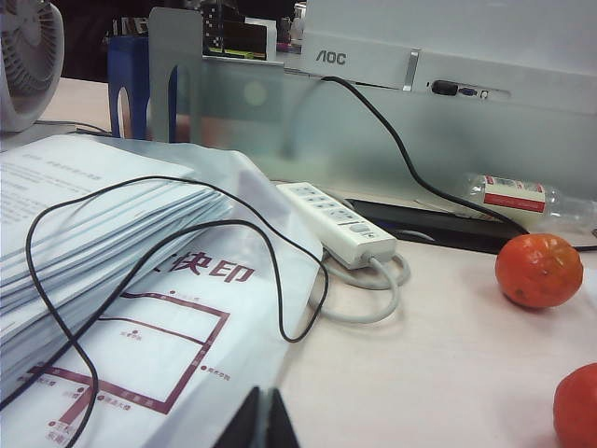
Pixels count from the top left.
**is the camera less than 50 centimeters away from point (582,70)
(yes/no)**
No

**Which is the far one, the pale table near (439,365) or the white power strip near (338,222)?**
The white power strip

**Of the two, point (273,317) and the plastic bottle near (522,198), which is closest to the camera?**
Point (273,317)

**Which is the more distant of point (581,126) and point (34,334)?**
Point (581,126)

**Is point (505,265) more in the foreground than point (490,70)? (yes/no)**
Yes

